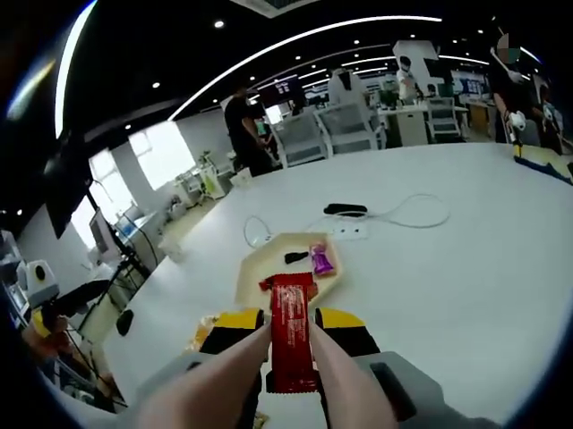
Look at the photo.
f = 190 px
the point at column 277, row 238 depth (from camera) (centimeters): 42
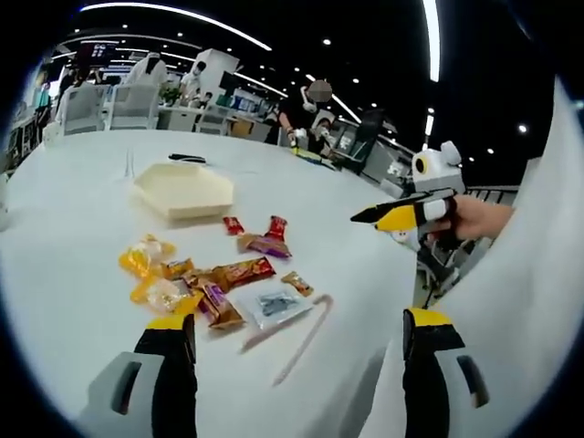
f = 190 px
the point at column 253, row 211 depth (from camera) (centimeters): 39
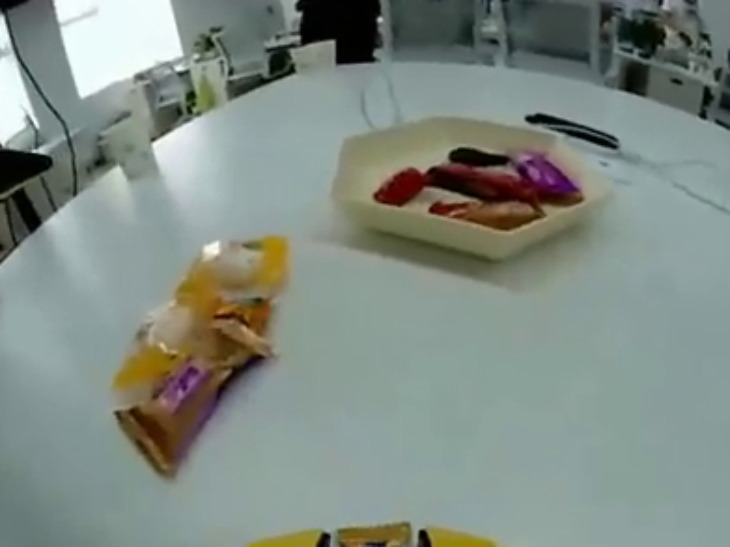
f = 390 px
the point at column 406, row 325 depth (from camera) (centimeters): 20
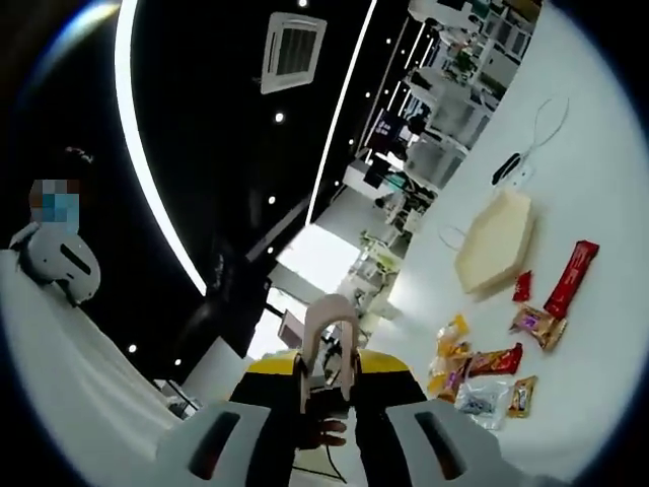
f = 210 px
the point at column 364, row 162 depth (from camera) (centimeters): 576
